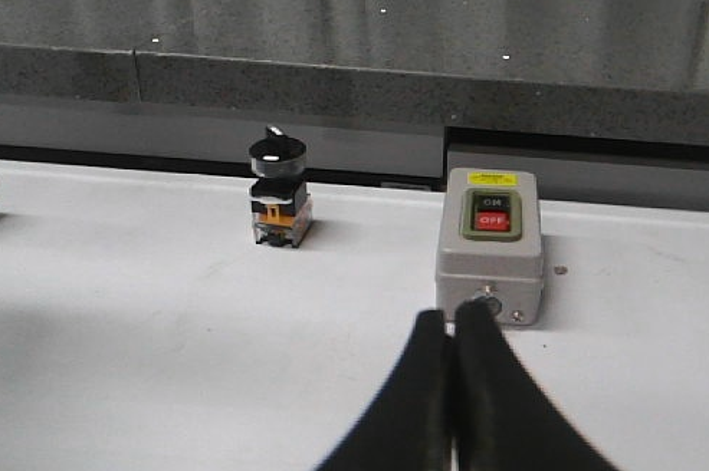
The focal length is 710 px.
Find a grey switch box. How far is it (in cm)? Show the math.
Location: (491, 254)
Edges: (438, 243), (540, 249)
Span in pixels = √((540 - 438)² + (249 - 243)²) = 102 px
Actual span ≈ 5.5 cm
Depth = focal length · actual span / span in pixels = 710 · 5.5 / 102 = 38.3 cm
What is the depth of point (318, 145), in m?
0.54
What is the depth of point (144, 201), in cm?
50.7
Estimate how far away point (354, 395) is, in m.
0.35
